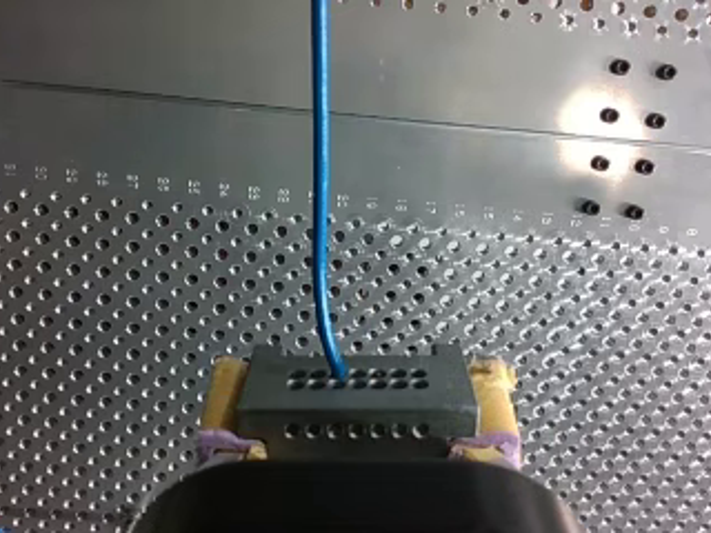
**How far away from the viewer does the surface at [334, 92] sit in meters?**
0.437 metres.

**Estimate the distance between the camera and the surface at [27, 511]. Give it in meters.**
0.516 metres.

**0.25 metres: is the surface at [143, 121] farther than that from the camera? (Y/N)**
Y.

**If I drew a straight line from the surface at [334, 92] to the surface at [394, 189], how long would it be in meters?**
0.075 metres.

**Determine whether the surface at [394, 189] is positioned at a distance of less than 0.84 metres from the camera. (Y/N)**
Y.

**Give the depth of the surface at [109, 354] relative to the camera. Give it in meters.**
0.486 metres.

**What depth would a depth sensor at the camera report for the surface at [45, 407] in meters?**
0.494 metres.

